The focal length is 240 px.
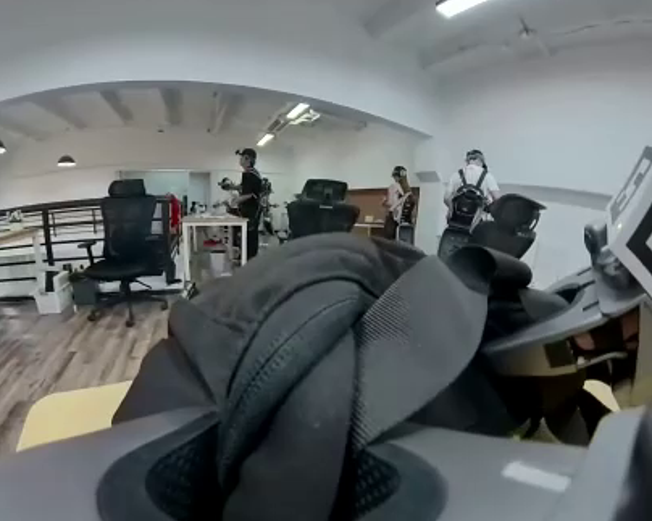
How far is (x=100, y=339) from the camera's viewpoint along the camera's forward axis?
119.7cm

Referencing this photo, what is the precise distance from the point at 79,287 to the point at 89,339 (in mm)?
806

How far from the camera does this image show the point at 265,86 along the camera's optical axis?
2266 mm

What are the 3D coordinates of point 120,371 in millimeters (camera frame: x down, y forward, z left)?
(627, 982, 1149)

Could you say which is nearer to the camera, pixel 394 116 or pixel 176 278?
pixel 176 278

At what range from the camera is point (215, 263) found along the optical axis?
10.310 ft

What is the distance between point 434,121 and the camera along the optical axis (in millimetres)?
3497

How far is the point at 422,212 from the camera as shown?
394.2cm

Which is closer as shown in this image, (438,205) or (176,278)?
(176,278)

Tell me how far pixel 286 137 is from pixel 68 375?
237.59 inches

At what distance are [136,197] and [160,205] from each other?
347mm

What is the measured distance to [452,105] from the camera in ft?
10.810

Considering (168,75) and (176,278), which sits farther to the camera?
(176,278)

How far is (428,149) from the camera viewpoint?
370.0 cm

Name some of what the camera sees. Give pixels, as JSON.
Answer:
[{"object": "backpack", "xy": [328, 312]}, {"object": "padded black shoulder strap", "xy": [281, 426]}]

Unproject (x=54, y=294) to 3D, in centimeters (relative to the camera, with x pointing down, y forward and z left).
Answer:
(23.5, 128.0, 229.5)

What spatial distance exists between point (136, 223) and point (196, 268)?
148.7 cm

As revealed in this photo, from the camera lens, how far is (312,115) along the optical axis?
464.4 cm
